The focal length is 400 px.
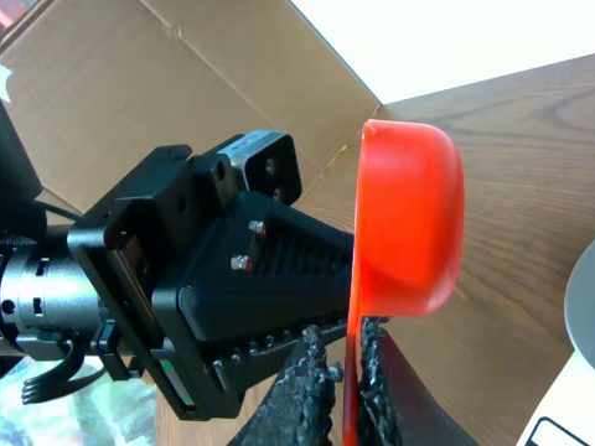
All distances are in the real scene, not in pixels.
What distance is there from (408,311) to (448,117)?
2.054 ft

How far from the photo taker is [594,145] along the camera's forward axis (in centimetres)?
36.7

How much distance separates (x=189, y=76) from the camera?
0.846 meters

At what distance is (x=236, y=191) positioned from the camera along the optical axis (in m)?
0.174

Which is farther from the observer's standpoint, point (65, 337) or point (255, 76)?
point (255, 76)

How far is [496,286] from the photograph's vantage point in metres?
0.350

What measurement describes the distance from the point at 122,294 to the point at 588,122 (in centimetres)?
46.3

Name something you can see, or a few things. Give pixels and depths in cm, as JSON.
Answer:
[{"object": "cardboard box", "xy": [124, 74], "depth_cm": 81.1}]

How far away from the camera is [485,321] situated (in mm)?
336

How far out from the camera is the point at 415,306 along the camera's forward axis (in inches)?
3.93

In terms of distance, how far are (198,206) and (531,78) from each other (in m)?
0.556

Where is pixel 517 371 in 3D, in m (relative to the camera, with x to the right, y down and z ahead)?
(0.164, 0.110, 0.285)

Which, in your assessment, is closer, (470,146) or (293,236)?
(293,236)

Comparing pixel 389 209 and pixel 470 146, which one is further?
pixel 470 146

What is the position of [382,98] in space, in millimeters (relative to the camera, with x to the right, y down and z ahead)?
(206, -299, 949)

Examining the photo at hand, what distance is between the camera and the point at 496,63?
0.593 metres

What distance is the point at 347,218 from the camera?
68.5 centimetres

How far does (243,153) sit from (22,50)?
78.3cm
